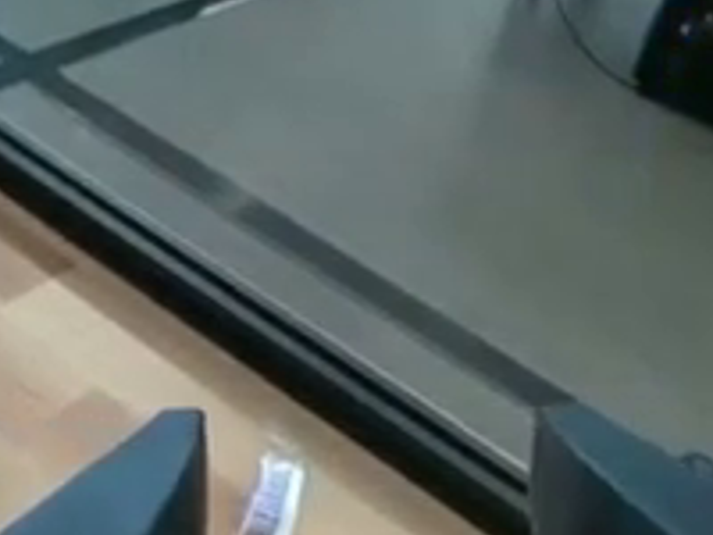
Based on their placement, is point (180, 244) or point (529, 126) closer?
point (180, 244)

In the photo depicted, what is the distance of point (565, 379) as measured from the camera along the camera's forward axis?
1875mm

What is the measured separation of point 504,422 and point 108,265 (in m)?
1.336

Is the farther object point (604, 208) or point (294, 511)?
point (604, 208)

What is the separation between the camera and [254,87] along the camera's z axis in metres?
2.324

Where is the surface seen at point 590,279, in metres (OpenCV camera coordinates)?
(0.414, 0.021, 2.111)

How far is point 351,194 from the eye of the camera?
212.0cm

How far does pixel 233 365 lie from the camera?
0.456 meters

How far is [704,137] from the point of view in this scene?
2.667 meters

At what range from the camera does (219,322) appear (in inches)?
18.15

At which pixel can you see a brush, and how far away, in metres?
[272, 518], 0.392 metres

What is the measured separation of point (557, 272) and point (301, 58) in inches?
29.10

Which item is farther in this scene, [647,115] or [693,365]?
[647,115]

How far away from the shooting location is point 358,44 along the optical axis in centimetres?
257.3

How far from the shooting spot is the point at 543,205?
2260 millimetres

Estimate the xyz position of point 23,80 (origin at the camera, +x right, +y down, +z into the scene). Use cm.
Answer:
(-61.6, -34.6, 211.5)

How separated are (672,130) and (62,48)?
134.4 centimetres

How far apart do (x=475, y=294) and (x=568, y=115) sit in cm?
74.7
